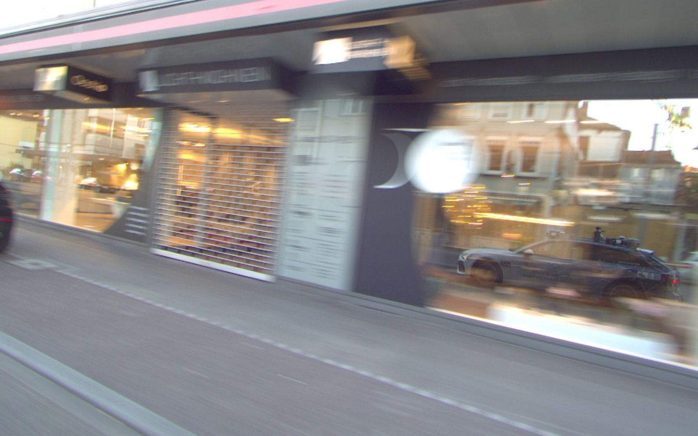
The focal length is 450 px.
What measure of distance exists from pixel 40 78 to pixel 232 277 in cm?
559

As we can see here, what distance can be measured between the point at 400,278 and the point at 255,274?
2.69 m

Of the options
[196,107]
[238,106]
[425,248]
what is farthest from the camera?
[425,248]

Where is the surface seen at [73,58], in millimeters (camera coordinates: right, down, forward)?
(-5031, -2803, 8193)

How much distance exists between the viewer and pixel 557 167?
1137cm

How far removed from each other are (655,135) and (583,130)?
40.3 inches

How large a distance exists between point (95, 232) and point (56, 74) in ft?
11.2

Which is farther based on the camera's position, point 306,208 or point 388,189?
point 306,208

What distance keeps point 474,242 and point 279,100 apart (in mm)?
6736

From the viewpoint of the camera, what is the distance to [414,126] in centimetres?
637

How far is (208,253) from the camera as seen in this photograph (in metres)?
8.35

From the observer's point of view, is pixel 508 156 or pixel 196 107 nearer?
pixel 196 107

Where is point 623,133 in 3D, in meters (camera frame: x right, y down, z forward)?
(4.24, -1.26, 7.05)

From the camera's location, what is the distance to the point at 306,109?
24.0ft

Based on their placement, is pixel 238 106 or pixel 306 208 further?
pixel 238 106

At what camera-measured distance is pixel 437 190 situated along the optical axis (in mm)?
6229

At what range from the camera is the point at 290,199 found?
24.3ft

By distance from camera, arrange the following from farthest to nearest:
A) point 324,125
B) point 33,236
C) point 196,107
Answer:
point 33,236 > point 196,107 > point 324,125

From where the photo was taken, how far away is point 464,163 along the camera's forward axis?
6048 millimetres

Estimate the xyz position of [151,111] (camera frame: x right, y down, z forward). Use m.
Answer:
(-4.32, -2.25, 9.83)

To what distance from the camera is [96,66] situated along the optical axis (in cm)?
861

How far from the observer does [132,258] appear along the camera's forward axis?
8.60 meters

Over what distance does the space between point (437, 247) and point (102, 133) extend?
1282cm
